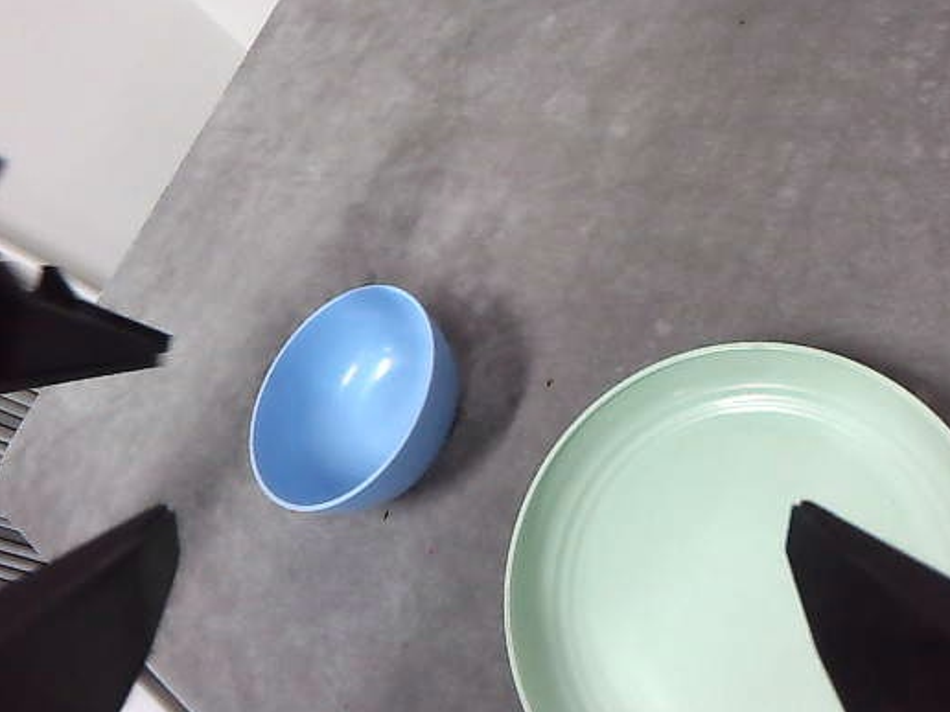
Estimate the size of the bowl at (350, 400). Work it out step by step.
Actual span ~ 13.0 cm
Edges: (302, 512), (411, 295)
Span in the image = sqrt((411 - 302)**2 + (512 - 295)**2) = 243 px
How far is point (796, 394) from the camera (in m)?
0.354
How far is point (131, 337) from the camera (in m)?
0.442
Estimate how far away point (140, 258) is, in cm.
79.4
